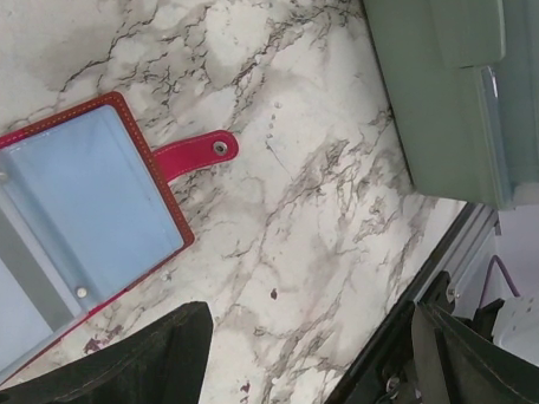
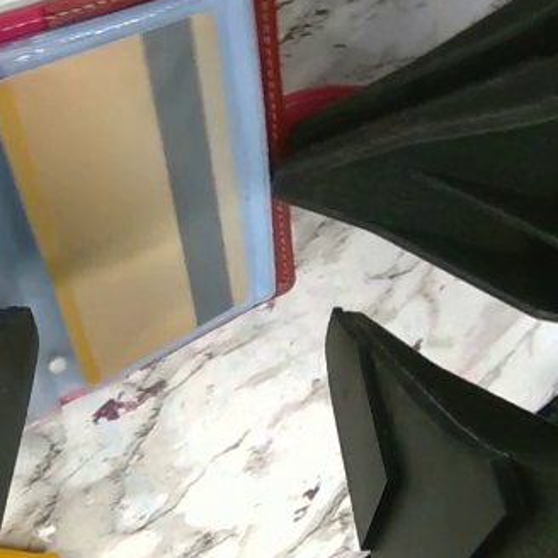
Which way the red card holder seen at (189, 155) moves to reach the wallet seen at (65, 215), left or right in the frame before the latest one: left.
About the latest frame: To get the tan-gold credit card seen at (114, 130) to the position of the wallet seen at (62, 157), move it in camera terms 11 millimetres to the left, 7 millimetres down and 5 millimetres back.
